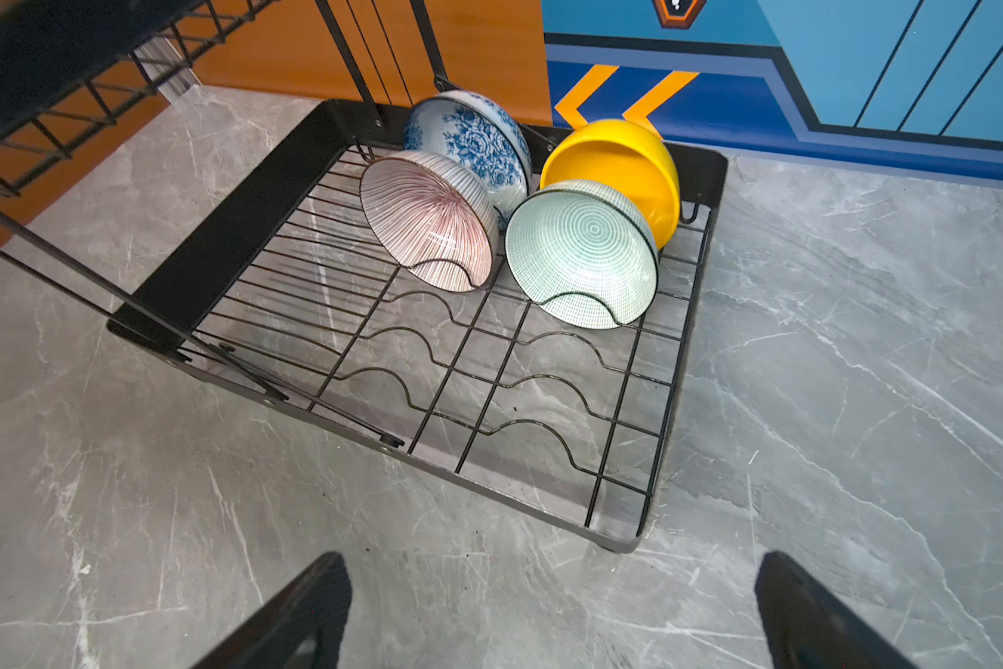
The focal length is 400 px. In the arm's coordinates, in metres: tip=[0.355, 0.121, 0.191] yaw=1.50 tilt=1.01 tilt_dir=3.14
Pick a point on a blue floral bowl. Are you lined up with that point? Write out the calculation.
Blue floral bowl: at (451, 124)
Where the gripper would land if lowered vertically: (586, 590)
Error right in the image: about -0.103 m
Error up in the image: about 0.338 m
Image right, in the arm's axes = (cos(yaw), sin(yaw)) = (cos(1.50), sin(1.50)) = (0.071, 0.997)
Image up, in the arm's axes = (-sin(yaw), cos(yaw)) = (-0.997, 0.071)
Move = error right * image right + error up * image up = -0.103 * (0.071, 0.997) + 0.338 * (-0.997, 0.071) = (-0.344, -0.079) m
Target = tip + move = (0.355, 0.121) + (-0.344, -0.079) = (0.011, 0.042) m
Distance to move = sqrt((-0.344)^2 + (-0.079)^2) = 0.353 m
Lined up (within 0.02 m)? 0.353 >= 0.02, so no
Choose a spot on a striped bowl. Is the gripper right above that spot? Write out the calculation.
Striped bowl: at (431, 216)
Where the gripper would land if lowered vertically: (586, 590)
Error right in the image: about -0.123 m
Error up in the image: about 0.269 m
Image right, in the arm's axes = (cos(yaw), sin(yaw)) = (cos(1.50), sin(1.50)) = (0.071, 0.997)
Image up, in the arm's axes = (-sin(yaw), cos(yaw)) = (-0.997, 0.071)
Move = error right * image right + error up * image up = -0.123 * (0.071, 0.997) + 0.269 * (-0.997, 0.071) = (-0.277, -0.104) m
Target = tip + move = (0.355, 0.121) + (-0.277, -0.104) = (0.078, 0.017) m
Distance to move = sqrt((-0.277)^2 + (-0.104)^2) = 0.296 m
Lined up (within 0.02 m)? 0.296 >= 0.02, so no
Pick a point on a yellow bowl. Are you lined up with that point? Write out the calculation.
Yellow bowl: at (586, 156)
Where the gripper would land if lowered vertically: (586, 590)
Error right in the image: about 0.015 m
Error up in the image: about 0.263 m
Image right, in the arm's axes = (cos(yaw), sin(yaw)) = (cos(1.50), sin(1.50)) = (0.071, 0.997)
Image up, in the arm's axes = (-sin(yaw), cos(yaw)) = (-0.997, 0.071)
Move = error right * image right + error up * image up = 0.015 * (0.071, 0.997) + 0.263 * (-0.997, 0.071) = (-0.261, 0.034) m
Target = tip + move = (0.355, 0.121) + (-0.261, 0.034) = (0.094, 0.155) m
Distance to move = sqrt((-0.261)^2 + 0.034^2) = 0.263 m
Lined up (within 0.02 m)? 0.263 >= 0.02, so no
